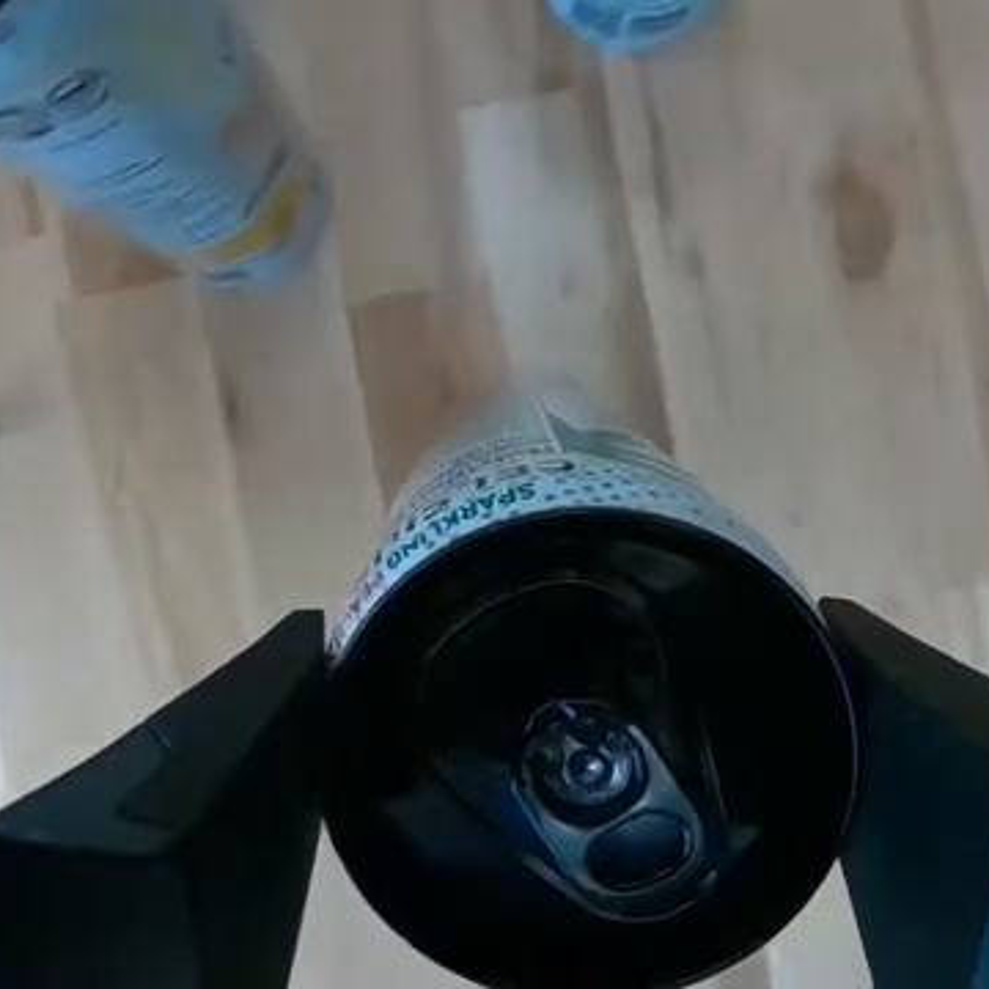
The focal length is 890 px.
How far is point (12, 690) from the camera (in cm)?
27.9
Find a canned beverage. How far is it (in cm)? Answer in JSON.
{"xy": [111, 94], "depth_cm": 14.5}
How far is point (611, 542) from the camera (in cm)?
8.8
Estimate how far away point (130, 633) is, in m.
0.276
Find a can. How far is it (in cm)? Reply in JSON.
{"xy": [594, 743], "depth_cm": 8.9}
